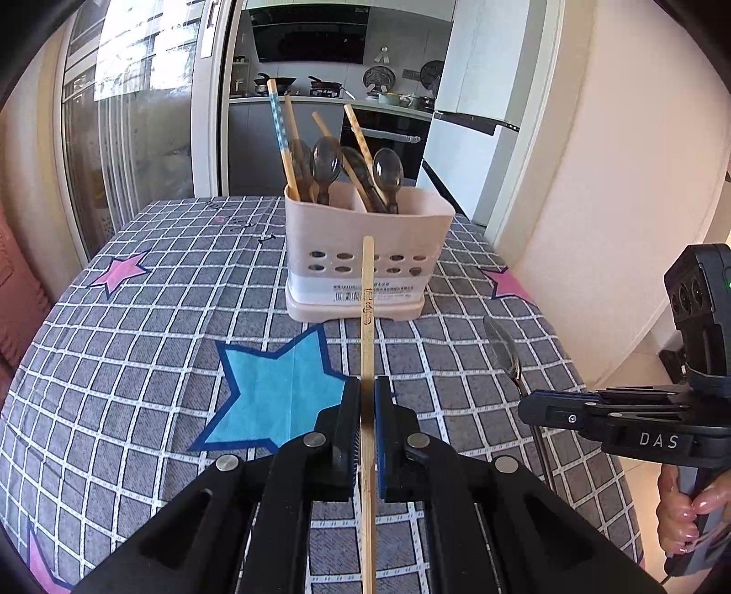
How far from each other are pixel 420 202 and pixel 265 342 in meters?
0.219

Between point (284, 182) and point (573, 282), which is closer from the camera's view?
point (573, 282)

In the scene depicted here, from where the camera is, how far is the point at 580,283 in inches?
17.77

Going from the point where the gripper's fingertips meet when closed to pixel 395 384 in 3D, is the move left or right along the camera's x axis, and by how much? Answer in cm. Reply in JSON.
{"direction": "right", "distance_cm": 2.5}

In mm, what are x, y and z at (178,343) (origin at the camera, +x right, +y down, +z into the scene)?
(-194, 31, 240)

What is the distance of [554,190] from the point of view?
0.439m

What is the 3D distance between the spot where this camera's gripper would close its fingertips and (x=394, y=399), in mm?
119

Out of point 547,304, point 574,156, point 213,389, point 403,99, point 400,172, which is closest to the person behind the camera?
point 213,389

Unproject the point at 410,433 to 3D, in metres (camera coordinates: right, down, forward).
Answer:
(0.014, 0.039, 0.085)

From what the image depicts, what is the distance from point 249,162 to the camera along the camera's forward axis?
172.1 cm

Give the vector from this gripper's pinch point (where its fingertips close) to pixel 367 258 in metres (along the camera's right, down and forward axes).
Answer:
(-0.001, -0.065, 0.024)

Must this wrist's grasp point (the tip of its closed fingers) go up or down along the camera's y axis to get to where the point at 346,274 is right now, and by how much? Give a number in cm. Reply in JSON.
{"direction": "up", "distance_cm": 7.0}

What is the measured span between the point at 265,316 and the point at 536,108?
0.575 meters

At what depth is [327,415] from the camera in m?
0.098

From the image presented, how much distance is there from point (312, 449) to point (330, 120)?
1991 mm

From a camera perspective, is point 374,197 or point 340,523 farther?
point 374,197

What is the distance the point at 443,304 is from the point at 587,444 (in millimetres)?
251

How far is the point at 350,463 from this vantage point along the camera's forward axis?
0.074 meters

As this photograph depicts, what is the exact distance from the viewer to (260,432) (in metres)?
0.196

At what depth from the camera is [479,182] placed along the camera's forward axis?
2.045ft

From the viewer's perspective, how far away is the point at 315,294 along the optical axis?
0.896 ft

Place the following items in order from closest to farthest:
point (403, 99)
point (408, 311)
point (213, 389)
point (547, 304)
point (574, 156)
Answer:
point (213, 389)
point (408, 311)
point (574, 156)
point (547, 304)
point (403, 99)

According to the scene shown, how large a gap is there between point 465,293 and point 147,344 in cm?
40.2

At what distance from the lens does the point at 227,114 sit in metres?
0.454

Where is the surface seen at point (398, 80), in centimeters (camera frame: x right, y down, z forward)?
(23.7, -187.0, 169.8)

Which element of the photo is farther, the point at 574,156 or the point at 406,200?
the point at 574,156

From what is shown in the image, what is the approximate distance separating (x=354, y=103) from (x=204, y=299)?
179.1 centimetres
